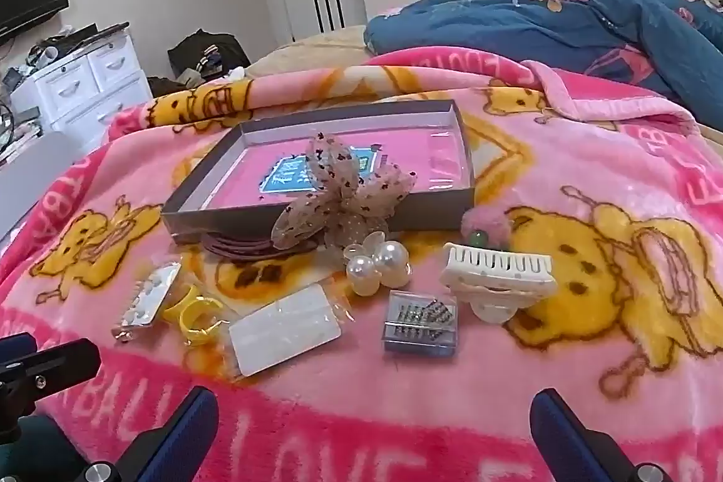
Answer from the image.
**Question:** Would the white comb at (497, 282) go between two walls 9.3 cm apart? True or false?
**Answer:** true

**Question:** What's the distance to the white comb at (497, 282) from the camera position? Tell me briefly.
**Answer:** Estimated at 22.7 cm.

